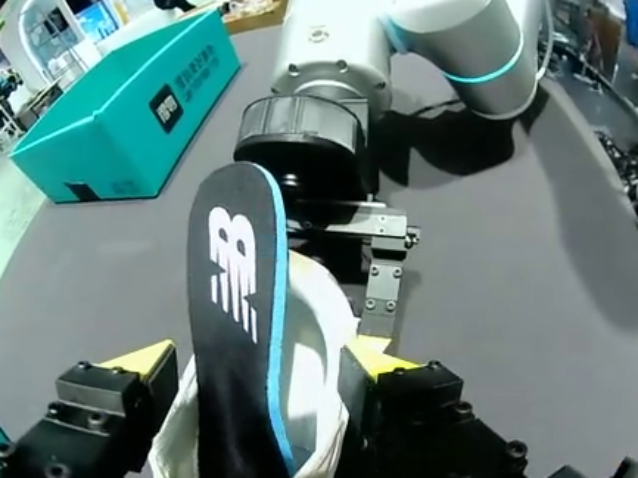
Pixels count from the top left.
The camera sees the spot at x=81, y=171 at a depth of 33.5 centimeters.
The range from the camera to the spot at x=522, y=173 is 28.6 centimeters.
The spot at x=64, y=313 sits 28.4 centimeters from the camera.
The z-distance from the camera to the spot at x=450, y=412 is 7.3 centimeters.
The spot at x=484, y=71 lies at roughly 20.4 centimeters from the camera.
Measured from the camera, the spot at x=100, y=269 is 31.4 centimeters away.
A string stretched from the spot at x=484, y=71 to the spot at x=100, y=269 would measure 45.5 centimeters.
